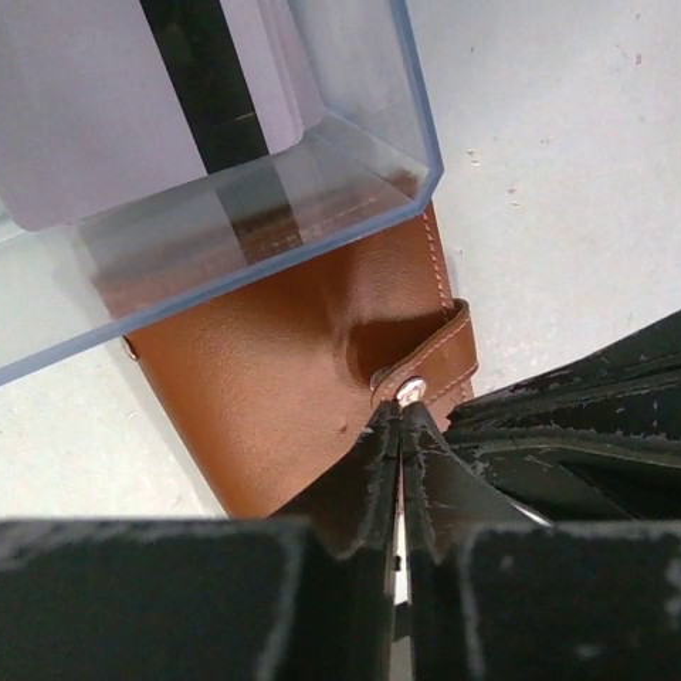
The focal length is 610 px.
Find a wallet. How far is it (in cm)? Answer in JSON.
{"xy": [271, 365], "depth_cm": 15.2}
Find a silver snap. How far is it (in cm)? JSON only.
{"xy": [413, 383], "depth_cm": 16.8}
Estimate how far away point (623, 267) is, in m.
0.21
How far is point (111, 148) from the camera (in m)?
0.11
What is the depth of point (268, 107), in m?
0.12
